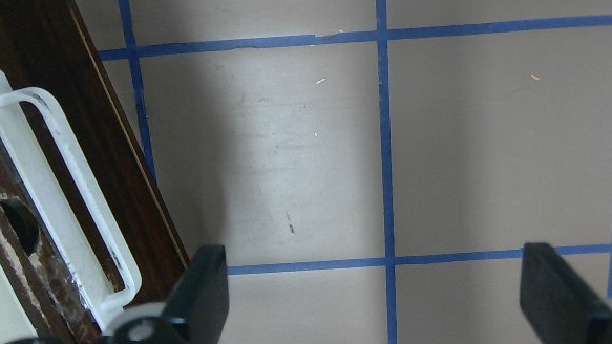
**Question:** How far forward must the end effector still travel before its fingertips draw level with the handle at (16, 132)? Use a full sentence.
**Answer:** Only counting the approach direction, the handle at (16, 132) is forward of the fingertip plane by 15.8 cm.

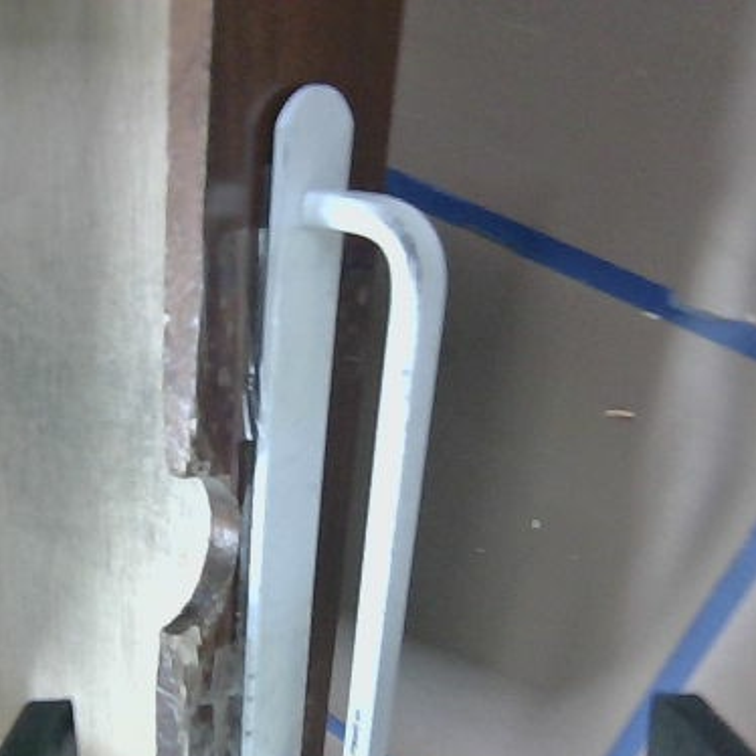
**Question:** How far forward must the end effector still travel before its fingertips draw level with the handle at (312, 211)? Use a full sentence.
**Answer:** Only counting the approach direction, the handle at (312, 211) is forward of the fingertip plane by 6.1 cm.

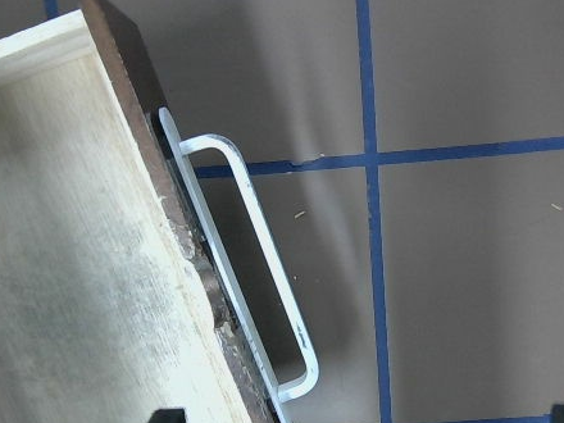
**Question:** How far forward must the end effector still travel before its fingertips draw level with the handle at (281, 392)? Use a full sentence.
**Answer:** Only counting the approach direction, the handle at (281, 392) is forward of the fingertip plane by 19.0 cm.

